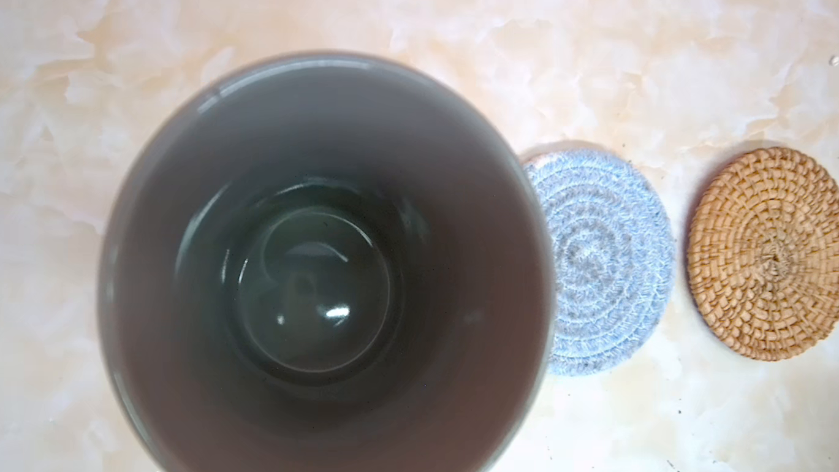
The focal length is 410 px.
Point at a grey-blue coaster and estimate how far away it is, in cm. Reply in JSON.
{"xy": [603, 207], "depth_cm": 20.5}
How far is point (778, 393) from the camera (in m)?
0.23
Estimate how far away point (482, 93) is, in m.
0.20
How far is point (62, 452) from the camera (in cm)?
16.9
